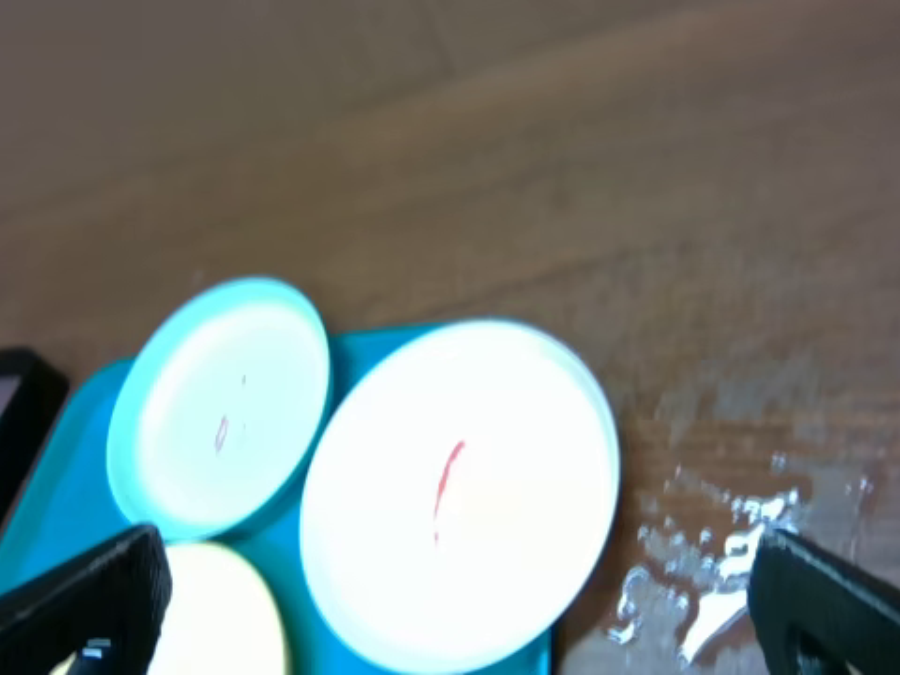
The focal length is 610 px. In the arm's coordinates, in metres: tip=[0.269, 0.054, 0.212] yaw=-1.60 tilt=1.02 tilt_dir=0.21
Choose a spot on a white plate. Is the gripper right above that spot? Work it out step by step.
White plate: pixel (462, 492)
Going straight down, the gripper lands at: (632, 654)
Gap right in the image ≈ -0.078 m
Gap up in the image ≈ 0.080 m
Image right, in the arm's axes = (cos(yaw), sin(yaw)) = (cos(-1.60), sin(-1.60)) = (-0.029, -1.000)
Image up, in the arm's axes = (-sin(yaw), cos(yaw)) = (1.000, -0.029)
Move = gap right × image right + gap up × image up = -0.078 × (-0.029, -1.000) + 0.080 × (1.000, -0.029) = (0.082, 0.076) m
New position = tip + move = (0.269, 0.054) + (0.082, 0.076) = (0.351, 0.130) m
Distance to move = √(0.082² + 0.076²) = 0.112 m
Lined up (within 0.02 m)? 0.112 ≥ 0.02, so no
